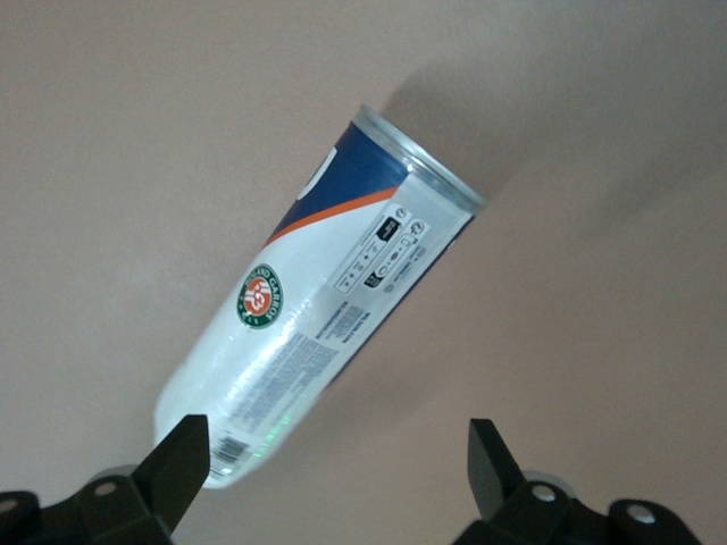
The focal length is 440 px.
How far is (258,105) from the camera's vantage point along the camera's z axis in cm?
23.7

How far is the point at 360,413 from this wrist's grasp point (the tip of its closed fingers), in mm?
139

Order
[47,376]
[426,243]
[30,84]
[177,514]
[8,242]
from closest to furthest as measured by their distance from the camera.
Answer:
[177,514] < [426,243] < [30,84] < [8,242] < [47,376]

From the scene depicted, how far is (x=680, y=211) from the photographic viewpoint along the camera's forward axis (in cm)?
24.1

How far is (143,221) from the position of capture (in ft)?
0.87

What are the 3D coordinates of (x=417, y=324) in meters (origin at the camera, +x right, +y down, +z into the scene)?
(0.031, 0.029, 0.275)

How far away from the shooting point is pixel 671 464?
11.71 inches

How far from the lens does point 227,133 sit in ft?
0.80

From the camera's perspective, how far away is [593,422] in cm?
29.0

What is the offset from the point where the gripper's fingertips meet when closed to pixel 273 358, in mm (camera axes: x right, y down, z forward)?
(-34, -24, 42)

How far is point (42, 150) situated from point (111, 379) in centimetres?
15.4

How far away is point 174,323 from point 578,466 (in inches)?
11.46

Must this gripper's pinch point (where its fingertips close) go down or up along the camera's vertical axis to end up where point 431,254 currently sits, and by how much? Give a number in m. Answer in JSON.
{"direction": "up", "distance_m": 0.072}

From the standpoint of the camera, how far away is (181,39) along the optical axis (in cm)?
22.9

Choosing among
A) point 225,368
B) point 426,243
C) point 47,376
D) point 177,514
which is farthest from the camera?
point 47,376

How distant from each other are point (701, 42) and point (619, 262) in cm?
11.5

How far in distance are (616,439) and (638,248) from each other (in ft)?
0.44

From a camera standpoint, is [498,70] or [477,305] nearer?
[498,70]

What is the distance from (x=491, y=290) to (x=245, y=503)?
24.6 cm

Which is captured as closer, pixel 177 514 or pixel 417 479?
pixel 177 514

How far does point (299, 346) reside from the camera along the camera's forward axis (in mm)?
203

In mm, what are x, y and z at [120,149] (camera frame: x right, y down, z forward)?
(-141, -73, 250)

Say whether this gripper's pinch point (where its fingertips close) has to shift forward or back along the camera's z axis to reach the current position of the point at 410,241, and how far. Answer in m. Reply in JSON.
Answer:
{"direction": "forward", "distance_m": 0.022}

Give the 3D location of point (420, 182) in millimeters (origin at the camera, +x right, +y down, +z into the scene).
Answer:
(21, -38, 176)

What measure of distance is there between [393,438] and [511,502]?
0.21 m

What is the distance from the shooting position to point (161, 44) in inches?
9.07
